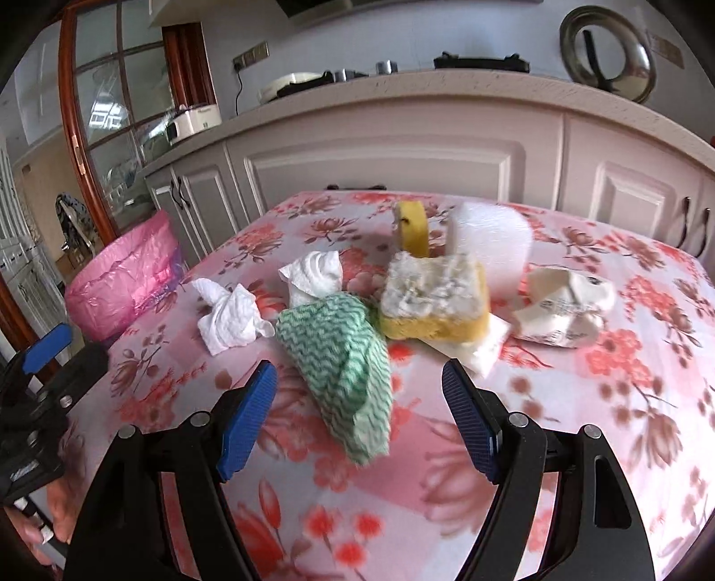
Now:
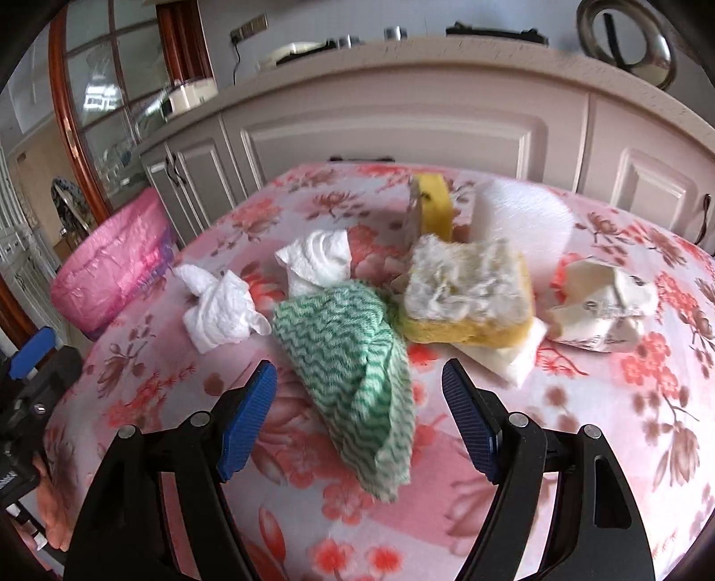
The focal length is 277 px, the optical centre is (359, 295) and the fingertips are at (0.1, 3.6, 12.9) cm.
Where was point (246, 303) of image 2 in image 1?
[253, 310]
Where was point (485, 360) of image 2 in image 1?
[453, 354]
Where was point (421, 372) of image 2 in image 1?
[399, 366]
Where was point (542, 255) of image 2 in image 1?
[505, 266]
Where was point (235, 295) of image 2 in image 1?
[245, 303]
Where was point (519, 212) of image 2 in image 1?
[481, 230]
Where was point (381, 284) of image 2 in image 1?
[368, 296]
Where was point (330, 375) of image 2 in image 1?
[322, 362]
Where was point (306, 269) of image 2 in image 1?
[304, 283]
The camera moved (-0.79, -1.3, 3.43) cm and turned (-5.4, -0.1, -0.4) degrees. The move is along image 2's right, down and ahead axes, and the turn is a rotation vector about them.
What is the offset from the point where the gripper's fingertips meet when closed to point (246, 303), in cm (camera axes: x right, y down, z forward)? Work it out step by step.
Match in image 1: (253, 310)
Lens distortion: small
Corrected for the turn = (253, 310) rotated by (5.4, 0.1, 0.4) degrees = (254, 283)
Shift in y = 283 - 303 = -20 px
Pixels from centre = 283 - 295 = -12 px
Depth = (focal length * move down - pixels from centre * move ahead) / shift = (277 * (-1.3) - (-12) * 3.43) / (-20) = (-360.1 - (-41.16)) / (-20) = -318.94 / (-20) = 15.9 cm
Right of the camera ≈ -7.0 cm
Down from the camera ≈ 0.5 cm
Offset = (right, down, depth) - fingertips = (-7.0, 0.5, 15.9) - (0.1, 3.6, 12.9) = (-7.1, -3.1, 3.0) cm
Would closing now pinch that exact spot? no
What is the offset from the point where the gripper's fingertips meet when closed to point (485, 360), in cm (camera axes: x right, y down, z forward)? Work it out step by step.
Match in image 1: (453, 354)
Lens distortion: too large to triangulate
Depth by eye ≈ 13.6 cm
Right of the camera ≈ 6.8 cm
Down from the camera ≈ 3.5 cm
Offset = (right, down, depth) - fingertips = (6.8, 3.5, 13.6) - (0.1, 3.6, 12.9) = (6.7, -0.1, 0.7) cm
Would closing now pinch that exact spot? no
